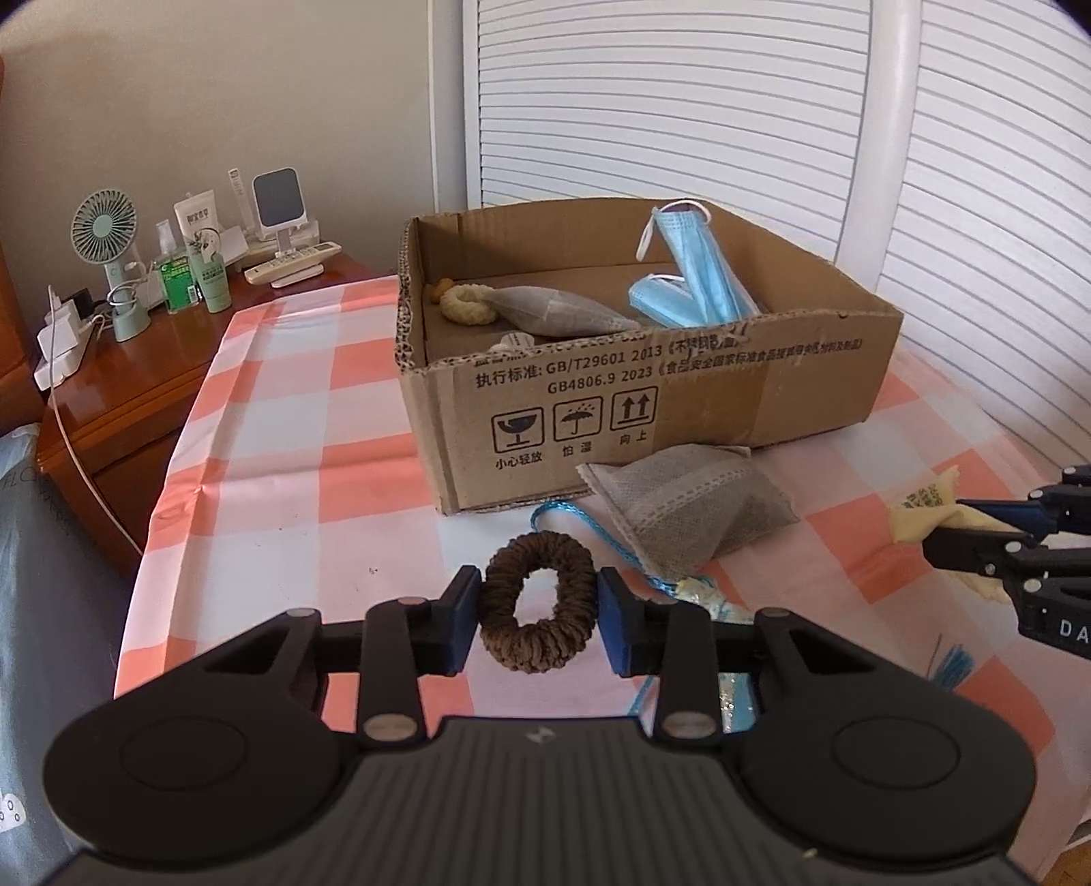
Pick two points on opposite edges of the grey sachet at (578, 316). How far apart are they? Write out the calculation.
Physical span ≈ 9.3 cm
Endpoints: (491, 305), (639, 325)
Apparent span = sqrt((639 - 491)^2 + (325 - 305)^2) = 149 px
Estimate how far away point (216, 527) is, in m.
0.21
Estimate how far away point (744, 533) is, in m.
0.20
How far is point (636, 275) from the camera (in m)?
0.41
